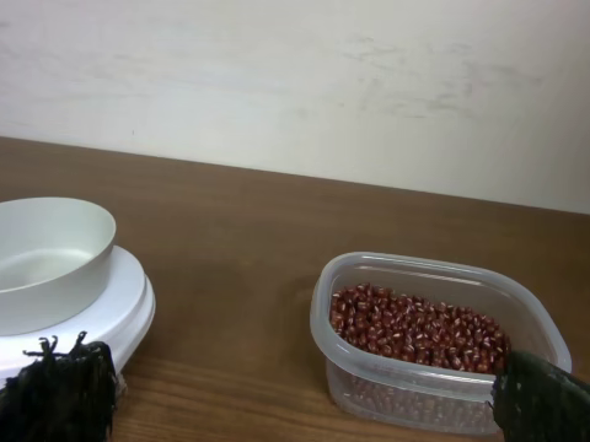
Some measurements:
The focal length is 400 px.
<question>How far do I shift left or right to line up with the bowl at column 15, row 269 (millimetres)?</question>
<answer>The lateral move that lines the hand up with the bowl at column 15, row 269 is 232 millimetres left.</answer>
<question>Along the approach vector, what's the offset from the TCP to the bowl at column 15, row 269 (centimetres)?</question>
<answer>Ignoring sideways offset, the bowl at column 15, row 269 is ahead of the fingertips along the gripper's axis by 19.0 centimetres.</answer>
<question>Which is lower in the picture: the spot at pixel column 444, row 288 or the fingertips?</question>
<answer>The fingertips are lower in the picture.</answer>
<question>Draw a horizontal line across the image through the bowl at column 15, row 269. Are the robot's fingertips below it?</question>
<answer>Yes.</answer>
